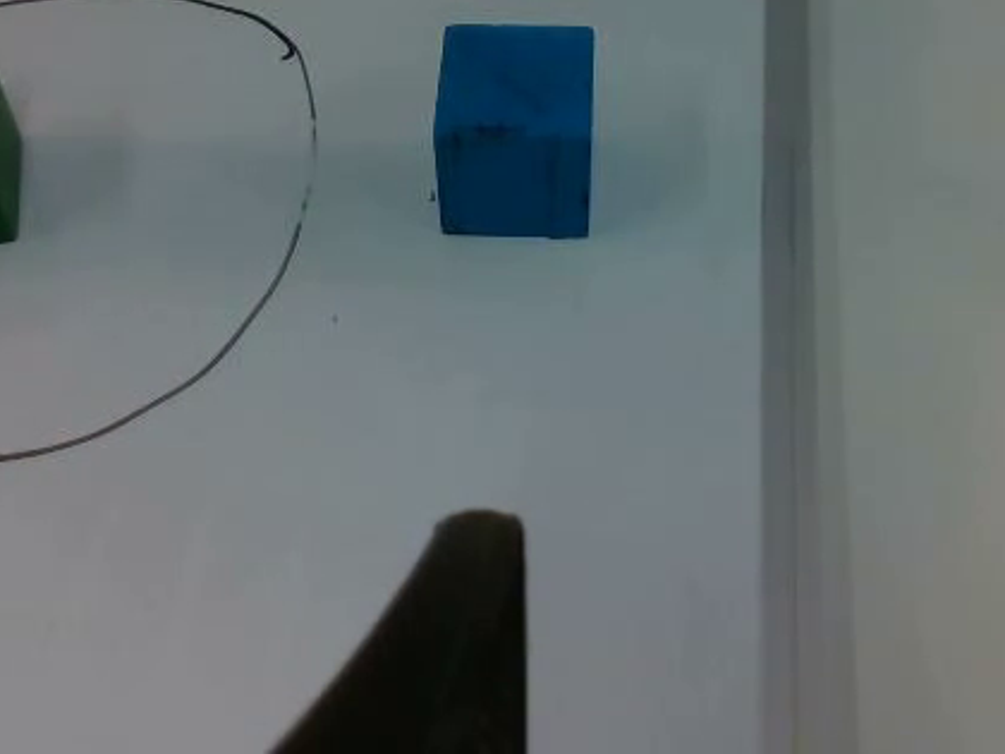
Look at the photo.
(1) Sanity check: how long is the blue cube @ (518, 82) really (millimeters)?
Solution: 67 millimetres
(2) Give your best guess for how wide the blue cube @ (518, 82) is. (Unit: millimeters)
Solution: 47 millimetres
(3) Find the depth of the whiteboard @ (154, 587). (Unit: millimeters)
Solution: 395 millimetres
